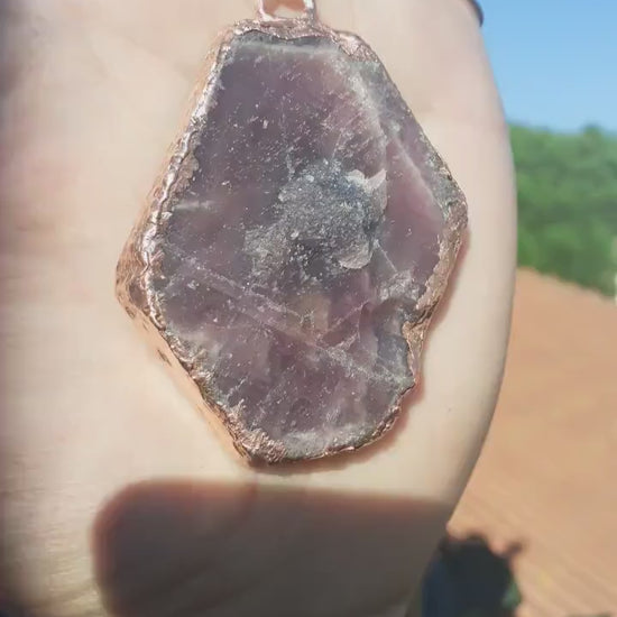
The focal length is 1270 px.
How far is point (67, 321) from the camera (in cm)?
14.0
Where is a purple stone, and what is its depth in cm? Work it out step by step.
Location: (297, 242)
Edge pixels: (287, 458), (304, 20)
Span in the image = √((304 − 287)² + (458 − 20)²) = 438 px
Actual span ≈ 5.0 cm
Distance = focal length × actual span / span in the image = 1270 × 5.0 / 438 = 14.5 cm
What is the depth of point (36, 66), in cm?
14.0
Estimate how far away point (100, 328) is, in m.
0.141
